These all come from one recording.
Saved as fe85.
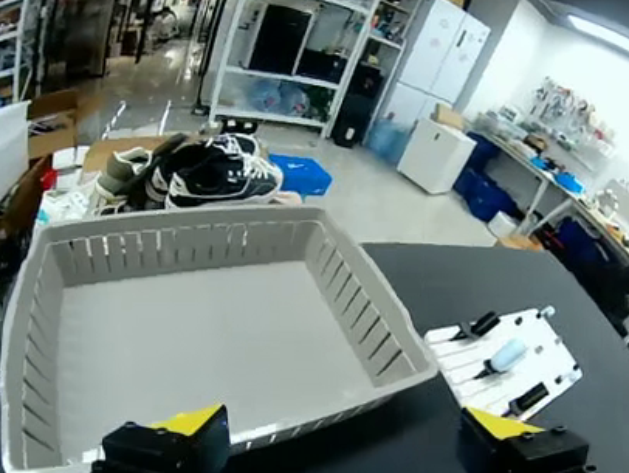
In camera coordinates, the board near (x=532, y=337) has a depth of 0.42 m.
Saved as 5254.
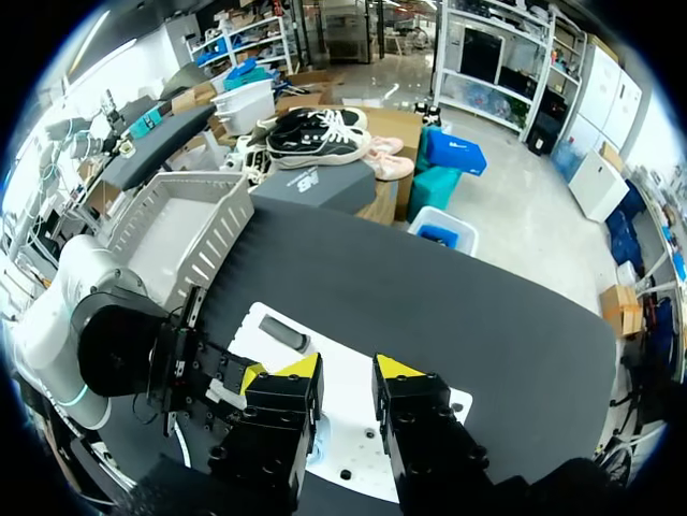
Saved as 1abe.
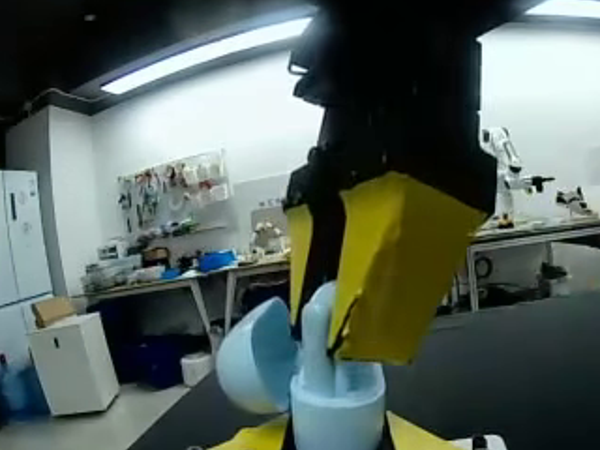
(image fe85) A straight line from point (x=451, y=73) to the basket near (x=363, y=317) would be 3.60 m long.
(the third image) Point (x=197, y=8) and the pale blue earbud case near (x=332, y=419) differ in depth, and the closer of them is the pale blue earbud case near (x=332, y=419).
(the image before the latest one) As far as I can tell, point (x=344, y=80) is 2.73 m from the camera.
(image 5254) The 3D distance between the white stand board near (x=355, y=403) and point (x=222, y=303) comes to 0.23 m.
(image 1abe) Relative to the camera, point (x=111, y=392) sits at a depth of 2.33 m.
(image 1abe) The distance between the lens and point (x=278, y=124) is 3.19 m.
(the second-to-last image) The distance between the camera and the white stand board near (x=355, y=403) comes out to 0.22 m.
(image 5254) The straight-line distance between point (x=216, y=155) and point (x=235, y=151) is 0.53 m.
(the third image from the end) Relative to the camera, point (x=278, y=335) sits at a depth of 0.33 m.
